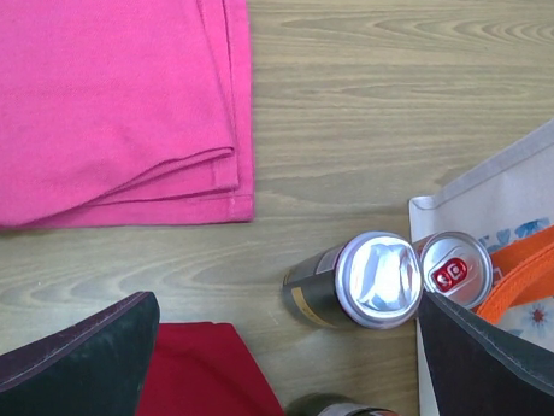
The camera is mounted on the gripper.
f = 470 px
> Is pixel (316, 116) in front of pixel (136, 329), as seen from the camera?
no
> Is pixel (116, 206) in front of pixel (325, 25), as seen from the camera?
yes
> Is pixel (253, 182) in front of pixel (343, 288), as seen from the camera?
no
> How far does the camera sit from pixel (189, 230)?
about 0.399m
> what's the real distance pixel (136, 329) to pixel (343, 288)
about 0.147m
> How long would a straight line from pixel (253, 182) to pixel (116, 206) be?
about 0.115m
> What distance separates pixel (325, 25) from pixel (189, 230)?
about 0.248m
